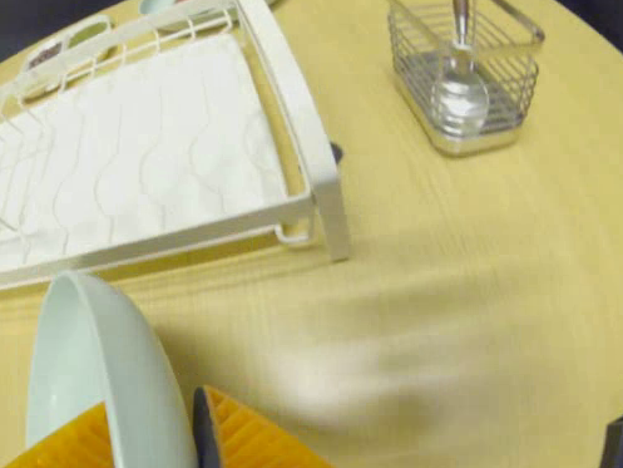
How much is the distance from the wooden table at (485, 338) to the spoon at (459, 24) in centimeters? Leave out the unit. 22.1
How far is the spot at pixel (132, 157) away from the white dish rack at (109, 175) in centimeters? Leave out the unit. 2.4
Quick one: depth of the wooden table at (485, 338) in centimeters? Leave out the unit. 21.1
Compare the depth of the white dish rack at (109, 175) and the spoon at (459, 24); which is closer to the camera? spoon
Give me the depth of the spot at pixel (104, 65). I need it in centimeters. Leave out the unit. 36.6
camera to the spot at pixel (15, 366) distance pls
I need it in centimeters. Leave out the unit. 22.9
